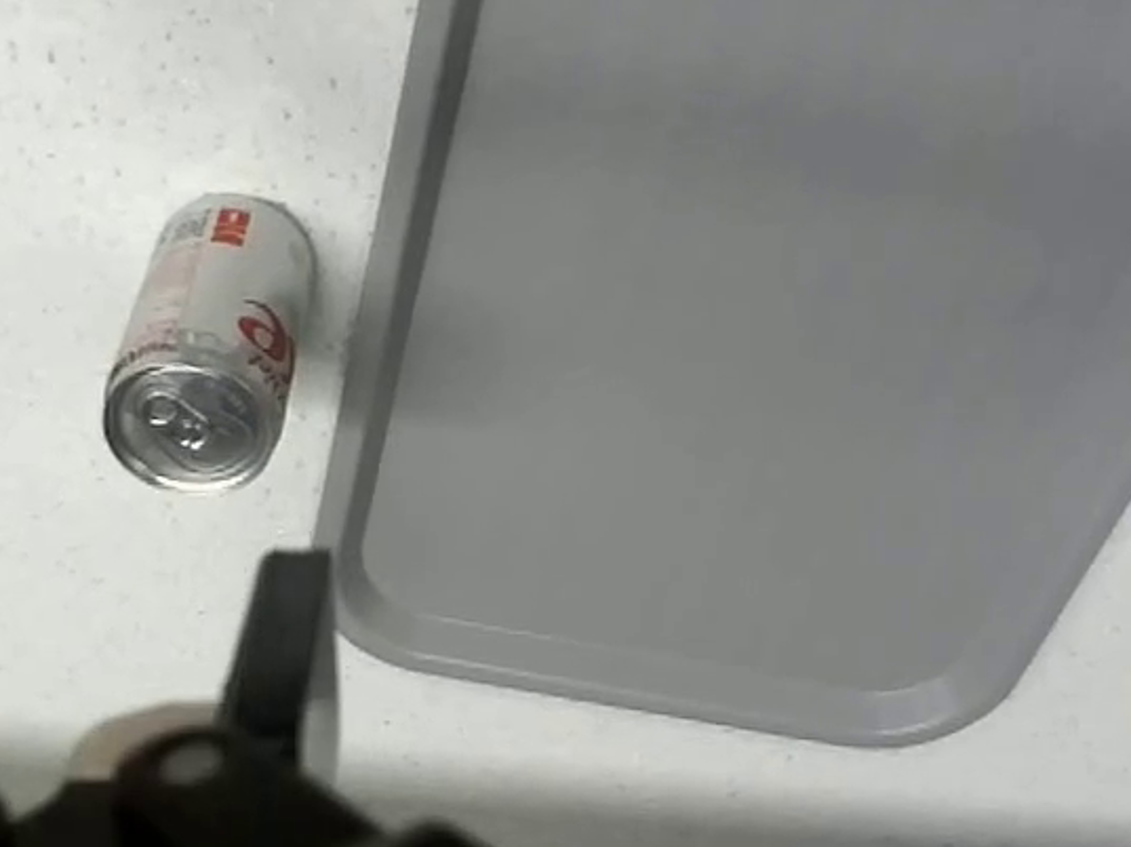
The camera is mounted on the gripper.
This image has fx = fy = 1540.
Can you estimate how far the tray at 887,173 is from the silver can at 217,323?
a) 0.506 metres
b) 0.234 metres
b
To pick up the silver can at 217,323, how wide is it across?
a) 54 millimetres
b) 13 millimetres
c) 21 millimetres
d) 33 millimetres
a
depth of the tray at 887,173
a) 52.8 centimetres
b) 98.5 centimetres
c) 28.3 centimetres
a
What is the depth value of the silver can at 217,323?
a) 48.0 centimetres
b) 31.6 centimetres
a
